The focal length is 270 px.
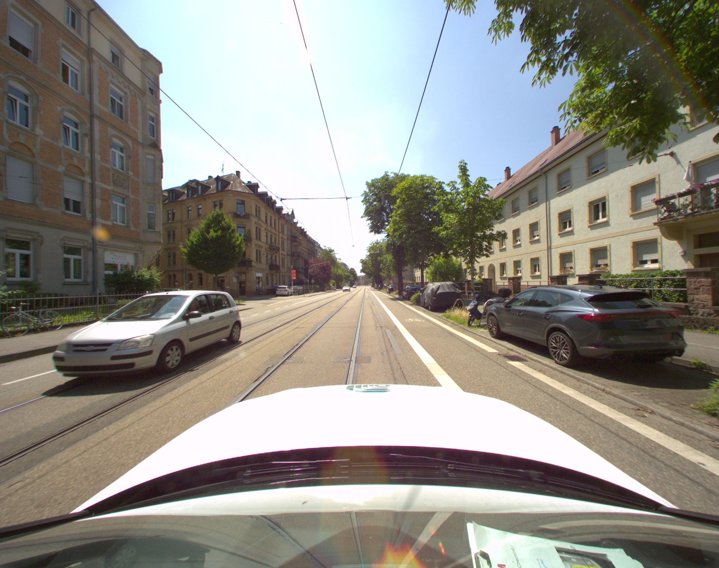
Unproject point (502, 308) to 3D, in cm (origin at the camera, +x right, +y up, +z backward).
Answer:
(377, -71, -734)

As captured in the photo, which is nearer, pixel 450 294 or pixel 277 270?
pixel 450 294

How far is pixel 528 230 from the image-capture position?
79.1 ft

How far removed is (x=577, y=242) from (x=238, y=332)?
21605 mm

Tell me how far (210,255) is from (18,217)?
38.9 feet

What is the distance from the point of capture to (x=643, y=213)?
46.3 feet

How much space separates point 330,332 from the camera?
343 inches

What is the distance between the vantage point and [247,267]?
39561mm

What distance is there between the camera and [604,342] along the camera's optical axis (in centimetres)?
458

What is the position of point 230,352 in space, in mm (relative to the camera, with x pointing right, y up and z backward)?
(-3115, -1620, -6277)

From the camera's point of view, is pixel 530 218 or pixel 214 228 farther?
pixel 214 228

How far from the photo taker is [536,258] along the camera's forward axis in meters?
23.0

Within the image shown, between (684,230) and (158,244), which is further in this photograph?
(158,244)

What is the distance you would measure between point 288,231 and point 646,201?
57.4m

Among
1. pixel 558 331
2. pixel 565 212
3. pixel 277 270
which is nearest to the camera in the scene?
pixel 558 331

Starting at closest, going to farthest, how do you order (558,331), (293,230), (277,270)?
(558,331), (277,270), (293,230)

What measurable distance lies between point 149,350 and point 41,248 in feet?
54.6

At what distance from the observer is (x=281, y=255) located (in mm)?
55202

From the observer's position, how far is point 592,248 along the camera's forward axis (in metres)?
17.3

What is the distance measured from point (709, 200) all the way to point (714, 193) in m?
1.32

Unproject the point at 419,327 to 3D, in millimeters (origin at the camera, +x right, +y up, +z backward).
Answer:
(2008, -1640, -9894)

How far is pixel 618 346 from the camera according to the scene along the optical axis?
4437 millimetres

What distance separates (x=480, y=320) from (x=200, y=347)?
352 inches
